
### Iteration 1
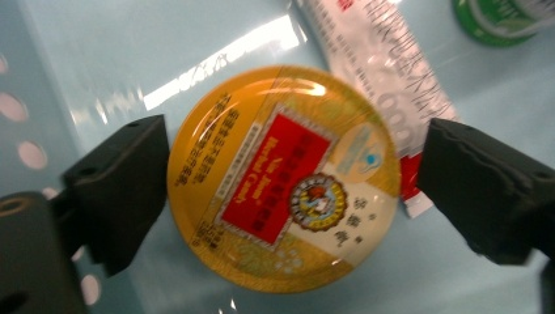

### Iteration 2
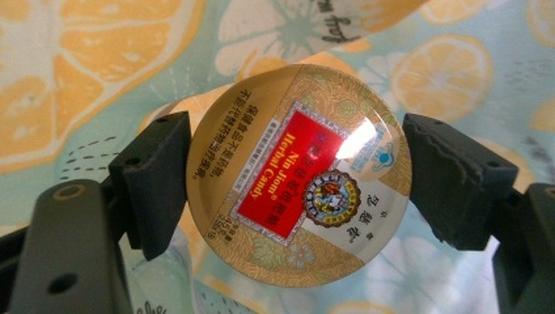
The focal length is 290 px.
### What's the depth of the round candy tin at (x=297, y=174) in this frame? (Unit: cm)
8.8 cm

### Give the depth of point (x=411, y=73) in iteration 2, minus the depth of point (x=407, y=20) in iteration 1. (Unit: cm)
6.5 cm

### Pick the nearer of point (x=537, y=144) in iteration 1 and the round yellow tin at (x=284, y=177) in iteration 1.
the round yellow tin at (x=284, y=177) in iteration 1

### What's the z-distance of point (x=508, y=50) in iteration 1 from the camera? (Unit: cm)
10.8 cm

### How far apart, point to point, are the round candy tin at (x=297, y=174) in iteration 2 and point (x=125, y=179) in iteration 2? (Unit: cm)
4.8 cm

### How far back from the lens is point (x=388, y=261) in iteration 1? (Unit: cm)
11.4 cm

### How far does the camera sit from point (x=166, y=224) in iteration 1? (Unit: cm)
10.7 cm

